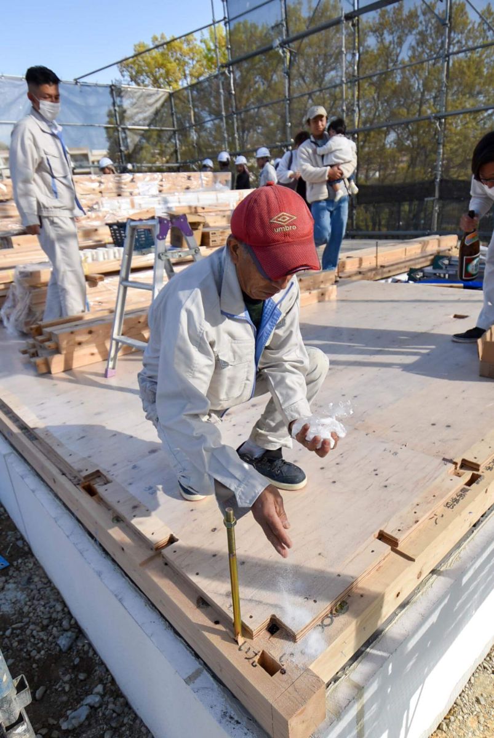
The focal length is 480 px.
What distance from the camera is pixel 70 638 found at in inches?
86.9

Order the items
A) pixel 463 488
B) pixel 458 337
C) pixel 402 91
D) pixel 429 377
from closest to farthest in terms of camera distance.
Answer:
1. pixel 463 488
2. pixel 429 377
3. pixel 458 337
4. pixel 402 91

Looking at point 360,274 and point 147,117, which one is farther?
point 147,117

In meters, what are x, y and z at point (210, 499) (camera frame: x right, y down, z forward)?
(-0.16, 0.55, 2.03)

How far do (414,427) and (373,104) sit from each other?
38.7ft

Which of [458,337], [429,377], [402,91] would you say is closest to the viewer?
[429,377]

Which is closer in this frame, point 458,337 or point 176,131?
point 458,337

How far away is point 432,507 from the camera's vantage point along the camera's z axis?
1825 mm

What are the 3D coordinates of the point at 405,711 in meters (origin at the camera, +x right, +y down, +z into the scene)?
(0.56, 1.21, 1.69)

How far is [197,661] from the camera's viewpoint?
150 cm

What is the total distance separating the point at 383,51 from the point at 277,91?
3.53 m

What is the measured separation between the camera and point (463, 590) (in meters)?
1.86

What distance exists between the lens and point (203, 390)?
153 cm

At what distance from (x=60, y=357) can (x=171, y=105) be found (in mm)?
18524

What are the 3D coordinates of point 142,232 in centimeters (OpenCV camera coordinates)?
(-117, -153, 538)

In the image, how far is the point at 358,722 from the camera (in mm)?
1451

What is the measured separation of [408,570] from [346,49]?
13.5 metres

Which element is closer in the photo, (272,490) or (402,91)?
(272,490)

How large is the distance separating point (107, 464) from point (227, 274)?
1.24 metres

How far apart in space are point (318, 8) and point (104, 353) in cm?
1257

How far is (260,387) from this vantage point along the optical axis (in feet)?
6.88

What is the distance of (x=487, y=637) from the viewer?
88.3 inches

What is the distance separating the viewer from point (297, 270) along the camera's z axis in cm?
142
